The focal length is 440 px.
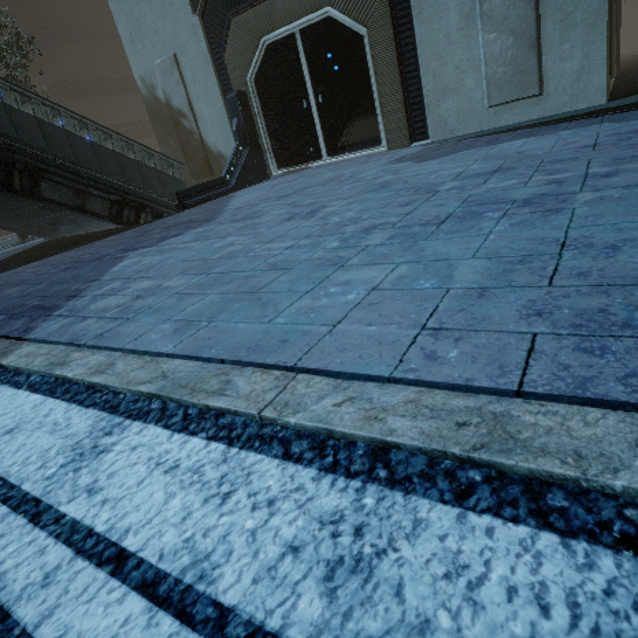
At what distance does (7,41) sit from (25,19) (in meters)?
19.6

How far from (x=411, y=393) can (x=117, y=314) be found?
8.12 ft

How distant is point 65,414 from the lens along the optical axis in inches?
81.0

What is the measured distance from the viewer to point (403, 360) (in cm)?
163

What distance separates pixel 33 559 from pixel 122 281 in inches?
132

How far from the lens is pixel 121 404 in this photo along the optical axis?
6.60 feet

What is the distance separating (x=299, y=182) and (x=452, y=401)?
26.4 feet

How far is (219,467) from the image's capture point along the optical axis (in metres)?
1.43

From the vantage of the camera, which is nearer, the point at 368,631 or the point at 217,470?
the point at 368,631

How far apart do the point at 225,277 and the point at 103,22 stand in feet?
114

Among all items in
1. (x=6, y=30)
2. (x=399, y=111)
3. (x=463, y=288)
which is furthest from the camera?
(x=6, y=30)

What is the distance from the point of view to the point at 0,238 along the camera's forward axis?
20.7 meters

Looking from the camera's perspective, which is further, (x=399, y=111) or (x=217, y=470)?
(x=399, y=111)

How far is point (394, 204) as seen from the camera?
4344 mm

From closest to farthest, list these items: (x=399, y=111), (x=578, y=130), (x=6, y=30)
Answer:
(x=578, y=130)
(x=399, y=111)
(x=6, y=30)

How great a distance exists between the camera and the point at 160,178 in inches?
377

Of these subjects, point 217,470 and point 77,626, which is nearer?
point 77,626

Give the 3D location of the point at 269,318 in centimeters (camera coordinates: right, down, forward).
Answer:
(-27, 0, 235)

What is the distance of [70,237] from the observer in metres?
10.7

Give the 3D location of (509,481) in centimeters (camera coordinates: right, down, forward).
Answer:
(48, 41, 113)

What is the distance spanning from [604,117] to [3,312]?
804 cm

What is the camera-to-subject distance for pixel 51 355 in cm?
275

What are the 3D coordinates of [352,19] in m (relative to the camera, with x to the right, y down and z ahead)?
(0.72, -6.51, 9.48)
